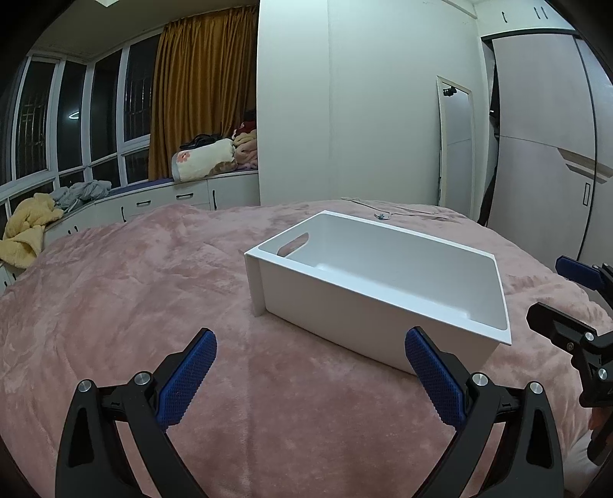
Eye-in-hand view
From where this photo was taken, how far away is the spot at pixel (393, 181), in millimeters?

1362

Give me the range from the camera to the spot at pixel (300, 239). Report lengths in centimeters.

38.0

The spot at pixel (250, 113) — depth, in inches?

62.6

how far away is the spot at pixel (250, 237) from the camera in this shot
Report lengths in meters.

0.512

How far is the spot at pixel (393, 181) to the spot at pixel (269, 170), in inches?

30.2

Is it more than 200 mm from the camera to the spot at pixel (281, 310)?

yes

